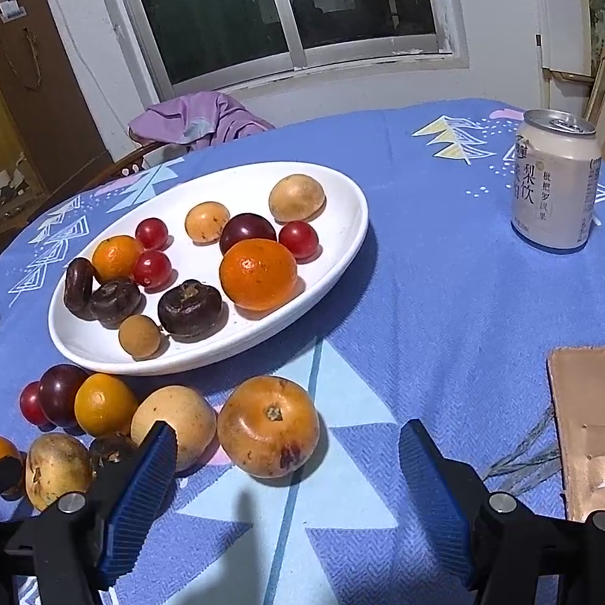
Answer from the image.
(1) Turn the picture upside down. Is the drink can located at (556,183) now to the left or right of the larger orange-brown fruit located at (267,426)?
Solution: left
(2) To help a person at the camera spot the larger orange-brown fruit located at (267,426), should I tell them it's right or left of the drink can located at (556,183)?
Solution: left
(3) If the white oval plate located at (194,354) were shoved to the left across the picture, would it head toward the middle or the edge?
Solution: the edge
(4) Sliding the white oval plate located at (194,354) straight sideways out of the frame, which way is the longer trip, left or right?
Solution: right
